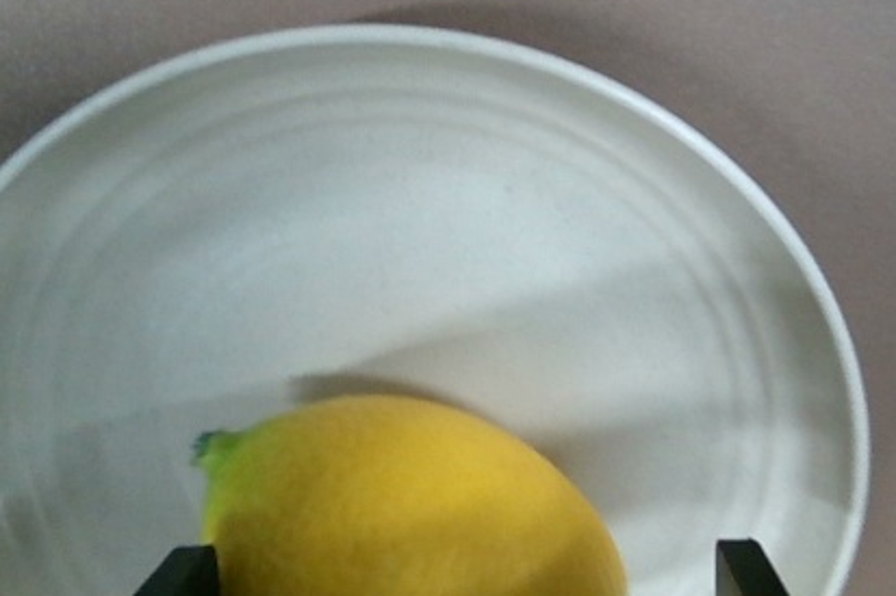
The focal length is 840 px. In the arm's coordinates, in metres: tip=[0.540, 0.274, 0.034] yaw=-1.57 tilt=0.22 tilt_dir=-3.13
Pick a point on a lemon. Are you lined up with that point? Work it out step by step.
Lemon: pixel (413, 571)
Where the gripper would land: (470, 553)
Gap right in the picture ~ -0.009 m
Gap up in the picture ~ 0.011 m (measured in the arm's xy plane; from this camera angle, the point appears below the landing spot)
Picture right, in the arm's axes = (cos(yaw), sin(yaw)) = (cos(-1.57), sin(-1.57)) = (0.001, -1.000)
Picture up, in the arm's axes = (-sin(yaw), cos(yaw)) = (1.000, 0.001)
Move = gap right * picture right + gap up * picture up = -0.009 * (0.001, -1.000) + 0.011 * (1.000, 0.001) = (0.011, 0.009) m
New position = tip + move = (0.540, 0.274) + (0.011, 0.009) = (0.551, 0.283) m
Distance to move = sqrt(0.011**2 + 0.009**2) = 0.014 m
Lined up (within 0.02 m)? 0.014 < 0.02, so yes
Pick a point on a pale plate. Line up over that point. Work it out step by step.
Pale plate: pixel (476, 180)
Where the gripper would land: (470, 553)
Gap right in the picture ~ 0.002 m
Gap up in the picture ~ 0.066 m
Picture right, in the arm's axes = (cos(yaw), sin(yaw)) = (cos(-1.57), sin(-1.57)) = (0.001, -1.000)
Picture up, in the arm's axes = (-sin(yaw), cos(yaw)) = (1.000, 0.001)
Move = gap right * picture right + gap up * picture up = 0.002 * (0.001, -1.000) + 0.066 * (1.000, 0.001) = (0.066, -0.002) m
New position = tip + move = (0.540, 0.274) + (0.066, -0.002) = (0.606, 0.272) m
Distance to move = sqrt(0.066**2 + (-0.002)**2) = 0.066 m
Lined up already (within 0.02 m)? 0.066 >= 0.02, so no
